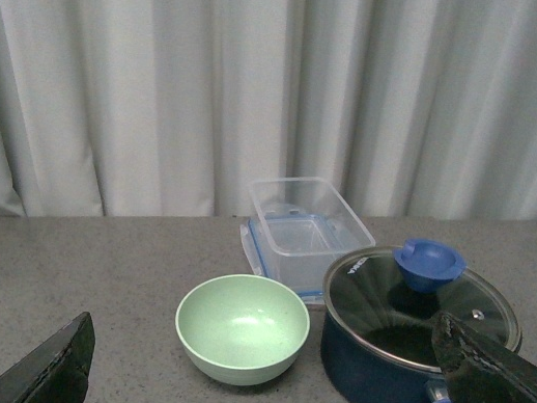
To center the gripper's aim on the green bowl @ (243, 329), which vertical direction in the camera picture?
down
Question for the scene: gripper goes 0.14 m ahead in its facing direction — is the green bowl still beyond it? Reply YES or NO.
YES
